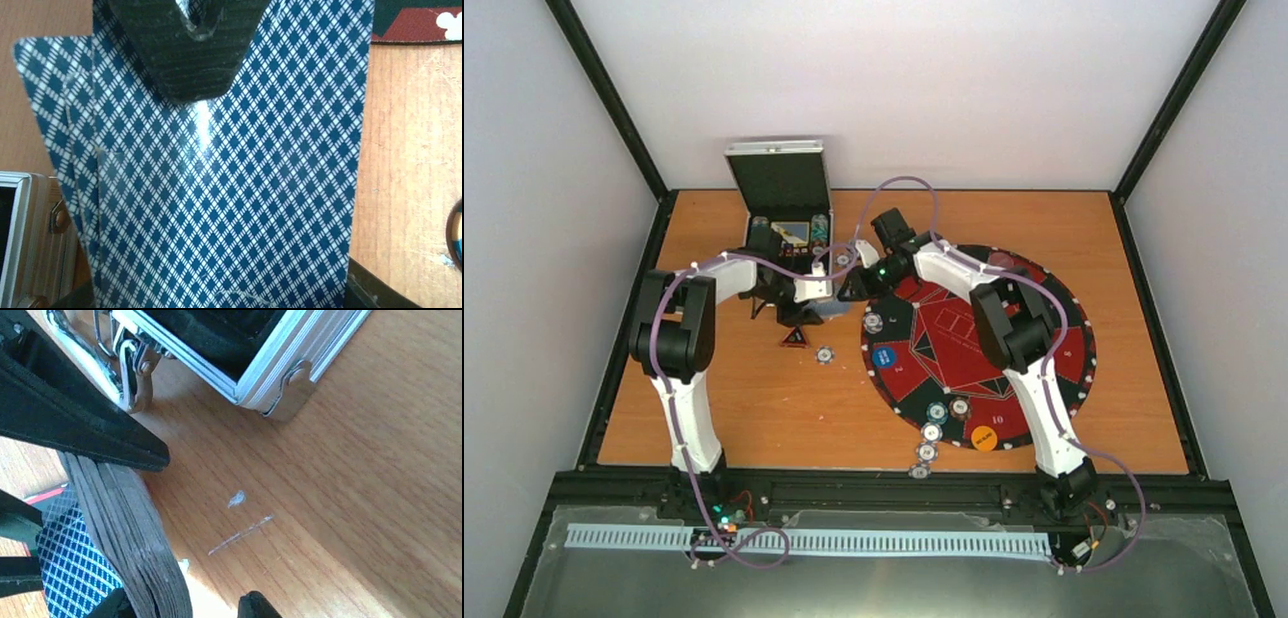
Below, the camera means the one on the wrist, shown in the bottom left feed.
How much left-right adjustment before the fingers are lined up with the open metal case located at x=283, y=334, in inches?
Roughly 0.9 inches right.
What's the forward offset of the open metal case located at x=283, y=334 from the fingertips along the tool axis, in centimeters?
Close to 3.0 centimeters.
